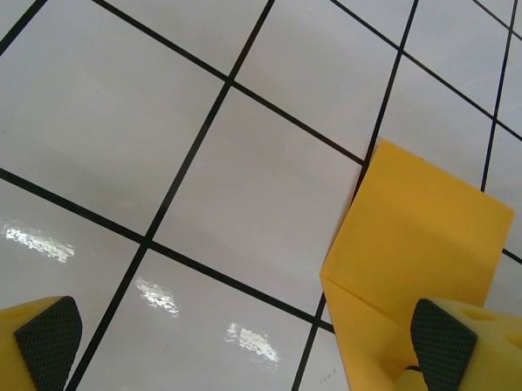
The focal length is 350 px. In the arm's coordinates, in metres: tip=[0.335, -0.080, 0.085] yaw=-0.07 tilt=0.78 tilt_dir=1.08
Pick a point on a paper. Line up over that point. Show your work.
Paper: pixel (417, 229)
Spot straight below the gripper: (183, 295)
Offset right in the image ≈ 0.148 m
Offset up in the image ≈ 0.036 m
Image right, in the arm's axes = (cos(yaw), sin(yaw)) = (cos(-0.07), sin(-0.07)) = (0.998, -0.070)
Image up, in the arm's axes = (-sin(yaw), cos(yaw)) = (0.070, 0.998)
Move = offset right × image right + offset up × image up = 0.148 × (0.998, -0.070) + 0.036 × (0.070, 0.998) = (0.150, 0.026) m
Target = tip + move = (0.335, -0.080) + (0.150, 0.026) = (0.485, -0.054) m
Distance to move = √(0.150² + 0.026²) = 0.152 m
Lined up already (within 0.02 m)? 0.152 ≥ 0.02, so no
